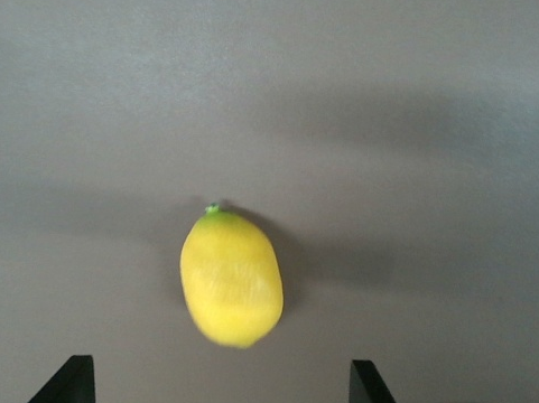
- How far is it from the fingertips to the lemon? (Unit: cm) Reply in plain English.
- The lemon is located 9.6 centimetres from the end effector's fingertips.
